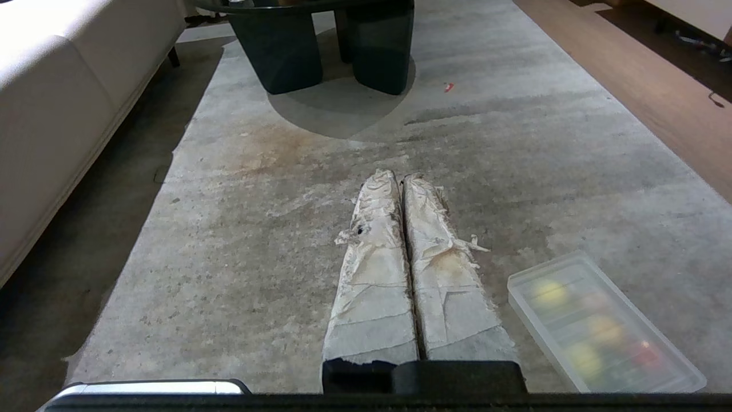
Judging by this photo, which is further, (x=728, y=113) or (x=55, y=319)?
(x=728, y=113)

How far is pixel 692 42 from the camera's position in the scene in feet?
4.660

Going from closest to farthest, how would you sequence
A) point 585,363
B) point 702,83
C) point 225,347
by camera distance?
point 585,363 < point 225,347 < point 702,83

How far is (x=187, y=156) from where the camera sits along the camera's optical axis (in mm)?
1252

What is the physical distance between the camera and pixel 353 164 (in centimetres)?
112.5

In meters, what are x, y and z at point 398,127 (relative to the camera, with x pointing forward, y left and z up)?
(1.237, -0.112, 0.272)

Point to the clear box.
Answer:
(601, 327)

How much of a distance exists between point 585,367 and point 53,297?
117.8cm

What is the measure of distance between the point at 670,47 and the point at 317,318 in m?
1.692

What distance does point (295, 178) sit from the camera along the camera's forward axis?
1112mm

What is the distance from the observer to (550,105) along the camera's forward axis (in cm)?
123.7

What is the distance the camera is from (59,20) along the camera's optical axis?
1.067 metres

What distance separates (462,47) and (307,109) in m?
0.754

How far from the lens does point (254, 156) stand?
1211 mm

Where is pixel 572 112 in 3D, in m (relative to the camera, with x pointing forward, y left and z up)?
(1.199, -0.680, 0.316)

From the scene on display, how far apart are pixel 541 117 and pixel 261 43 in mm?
996

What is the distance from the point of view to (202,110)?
4.785ft

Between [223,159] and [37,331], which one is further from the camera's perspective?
[223,159]
